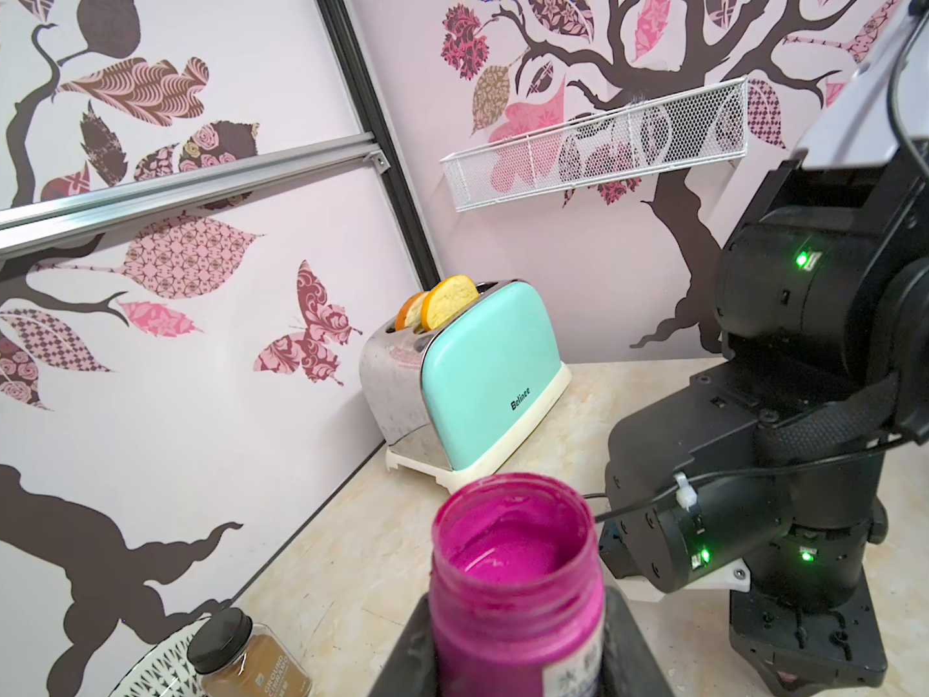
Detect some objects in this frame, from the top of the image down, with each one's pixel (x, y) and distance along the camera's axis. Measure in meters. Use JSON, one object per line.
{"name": "white woven basket", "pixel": [706, 124], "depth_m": 0.567}
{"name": "bread slice", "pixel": [453, 294], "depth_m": 0.574}
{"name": "bread slice", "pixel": [408, 316], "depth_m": 0.568}
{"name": "turquoise toaster", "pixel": [450, 402], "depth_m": 0.509}

